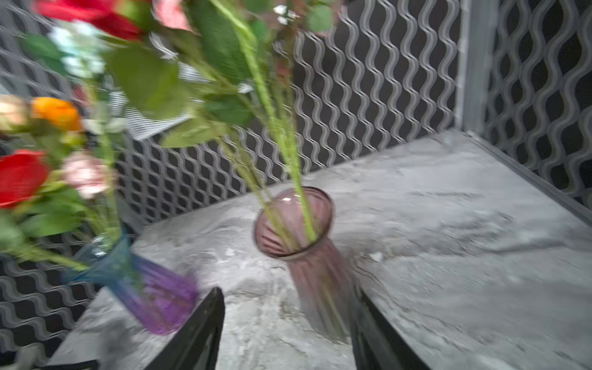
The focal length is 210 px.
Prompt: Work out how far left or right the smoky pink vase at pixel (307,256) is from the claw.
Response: 1.0 inches right

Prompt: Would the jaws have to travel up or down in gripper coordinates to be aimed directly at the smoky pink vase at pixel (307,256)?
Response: down

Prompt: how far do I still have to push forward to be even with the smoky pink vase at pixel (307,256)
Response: ~3.4 inches

